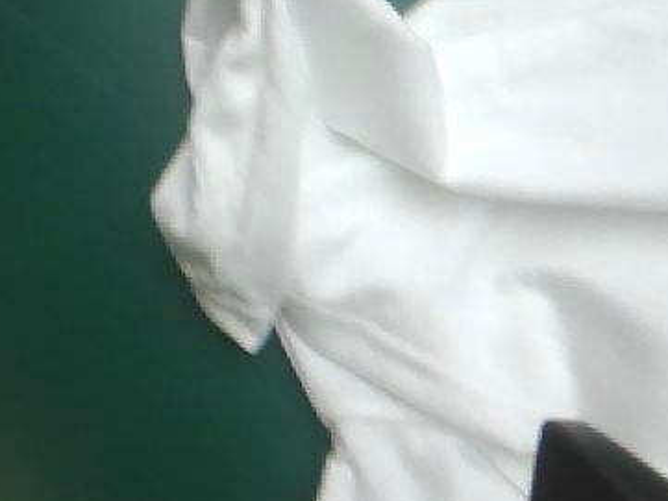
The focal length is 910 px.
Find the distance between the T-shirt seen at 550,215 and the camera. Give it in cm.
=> 33.2
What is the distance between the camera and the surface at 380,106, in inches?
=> 13.2
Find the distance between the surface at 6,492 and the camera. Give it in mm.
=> 321
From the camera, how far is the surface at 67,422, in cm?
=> 32.4
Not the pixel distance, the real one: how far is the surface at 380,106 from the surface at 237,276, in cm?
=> 8.1
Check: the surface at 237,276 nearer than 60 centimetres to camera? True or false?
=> true
